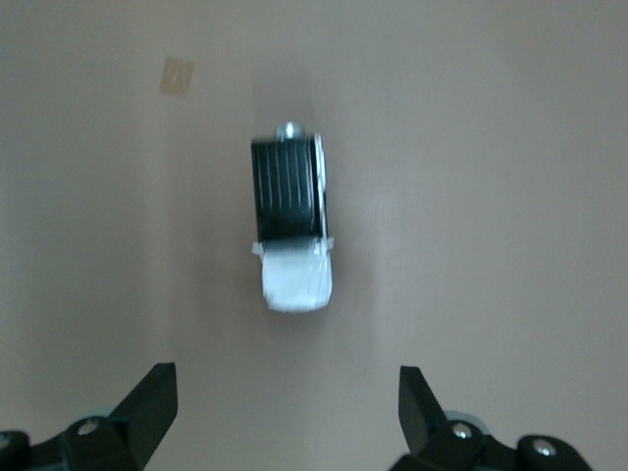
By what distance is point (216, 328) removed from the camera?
0.306 meters

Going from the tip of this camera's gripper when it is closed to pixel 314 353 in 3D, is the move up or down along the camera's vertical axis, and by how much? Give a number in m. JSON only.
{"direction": "down", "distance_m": 0.034}

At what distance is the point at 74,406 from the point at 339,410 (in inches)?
8.67

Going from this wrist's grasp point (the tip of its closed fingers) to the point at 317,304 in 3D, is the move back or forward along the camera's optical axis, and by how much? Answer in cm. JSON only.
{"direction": "forward", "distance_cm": 8.9}

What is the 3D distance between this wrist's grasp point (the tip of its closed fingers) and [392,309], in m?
0.156

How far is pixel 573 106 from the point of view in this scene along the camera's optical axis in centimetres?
29.1

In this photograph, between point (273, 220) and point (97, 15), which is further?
point (97, 15)

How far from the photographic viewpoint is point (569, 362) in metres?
0.300

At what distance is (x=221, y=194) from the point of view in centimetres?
30.1

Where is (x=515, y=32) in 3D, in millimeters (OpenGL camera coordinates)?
(153, 157, -289)

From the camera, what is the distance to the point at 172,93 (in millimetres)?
298

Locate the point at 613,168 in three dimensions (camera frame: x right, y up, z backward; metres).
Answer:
(0.231, 0.053, -0.292)

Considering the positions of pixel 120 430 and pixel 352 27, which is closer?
pixel 120 430

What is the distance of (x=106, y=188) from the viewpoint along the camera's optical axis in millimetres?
303

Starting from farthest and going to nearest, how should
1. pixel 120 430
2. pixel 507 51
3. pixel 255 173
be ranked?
pixel 507 51 → pixel 255 173 → pixel 120 430

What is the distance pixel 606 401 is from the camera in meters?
0.301

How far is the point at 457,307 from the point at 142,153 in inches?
10.98

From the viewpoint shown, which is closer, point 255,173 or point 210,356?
point 255,173

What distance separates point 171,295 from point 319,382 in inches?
5.46

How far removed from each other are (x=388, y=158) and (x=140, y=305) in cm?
23.1

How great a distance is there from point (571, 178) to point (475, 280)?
109mm

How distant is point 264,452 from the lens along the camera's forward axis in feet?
1.019

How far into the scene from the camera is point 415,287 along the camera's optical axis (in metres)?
0.301

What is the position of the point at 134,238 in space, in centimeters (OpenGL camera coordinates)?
(-14.6, -0.2, -30.5)

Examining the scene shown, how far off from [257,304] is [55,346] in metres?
0.173

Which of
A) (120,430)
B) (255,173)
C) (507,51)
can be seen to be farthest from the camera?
(507,51)

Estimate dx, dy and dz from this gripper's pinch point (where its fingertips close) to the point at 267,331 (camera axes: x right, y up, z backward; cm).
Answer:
(-2.9, -1.6, -14.2)
